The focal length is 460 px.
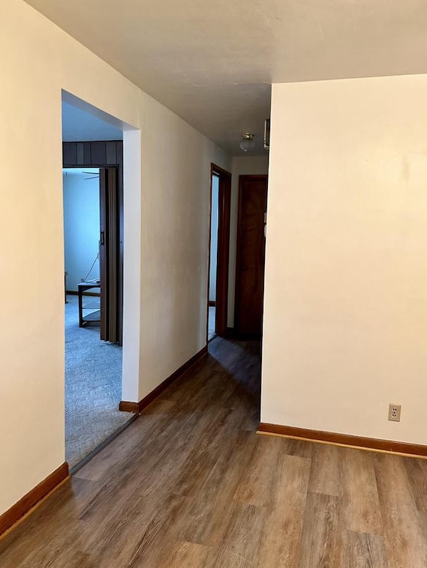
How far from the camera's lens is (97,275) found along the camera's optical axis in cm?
880

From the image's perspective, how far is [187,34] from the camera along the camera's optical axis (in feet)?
7.22

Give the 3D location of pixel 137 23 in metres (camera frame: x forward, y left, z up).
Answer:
(2.10, 0.34, 1.18)

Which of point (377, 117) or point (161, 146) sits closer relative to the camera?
point (377, 117)

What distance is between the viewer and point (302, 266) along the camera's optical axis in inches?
118

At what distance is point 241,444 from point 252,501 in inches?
24.5

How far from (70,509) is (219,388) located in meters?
1.94

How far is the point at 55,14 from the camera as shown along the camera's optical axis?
206cm

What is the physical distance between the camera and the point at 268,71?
2687 millimetres

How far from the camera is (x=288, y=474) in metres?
2.65

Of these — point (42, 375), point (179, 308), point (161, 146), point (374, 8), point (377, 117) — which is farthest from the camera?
point (179, 308)

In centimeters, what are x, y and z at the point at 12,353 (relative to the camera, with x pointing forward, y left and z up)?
(203, 89, -31)

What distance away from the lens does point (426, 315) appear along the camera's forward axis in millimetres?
2834

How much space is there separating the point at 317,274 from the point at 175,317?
152cm

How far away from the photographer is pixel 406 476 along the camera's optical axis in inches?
105

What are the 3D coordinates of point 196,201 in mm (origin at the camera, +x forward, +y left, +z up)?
(4463, 167, 790)

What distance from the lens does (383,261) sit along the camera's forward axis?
2871 mm

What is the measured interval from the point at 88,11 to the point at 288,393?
8.02 feet

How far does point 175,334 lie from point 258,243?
2.15 m

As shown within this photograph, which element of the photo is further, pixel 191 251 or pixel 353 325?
pixel 191 251

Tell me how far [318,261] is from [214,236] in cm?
423

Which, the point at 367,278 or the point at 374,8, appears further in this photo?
the point at 367,278

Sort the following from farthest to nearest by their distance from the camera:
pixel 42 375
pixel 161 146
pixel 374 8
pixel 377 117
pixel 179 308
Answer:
1. pixel 179 308
2. pixel 161 146
3. pixel 377 117
4. pixel 42 375
5. pixel 374 8
